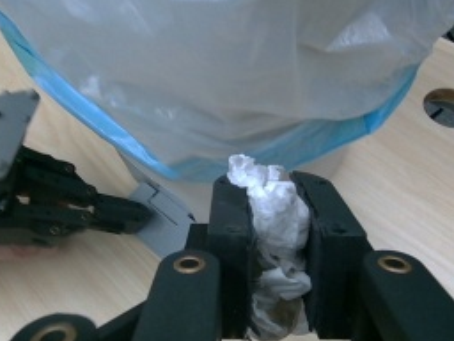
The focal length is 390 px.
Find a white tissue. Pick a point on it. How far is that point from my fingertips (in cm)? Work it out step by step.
Where the fingertips would meet: at (265, 199), depth ≈ 11.2 cm
White tissue: at (279, 206), depth ≈ 9.0 cm
Ahead = object depth - fingertip depth = 9.0 - 11.2 = -2.2 cm
Right of the fingertips ≈ 0.1 cm
Down from the fingertips ≈ 0.0 cm
Straight-line distance = √(ahead² + right² + down²) = √((-2.2)² + 0.1² + 0.0²) = 2.2 cm
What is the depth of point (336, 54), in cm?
14.3
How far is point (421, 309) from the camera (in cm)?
5.9
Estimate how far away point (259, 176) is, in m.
0.103
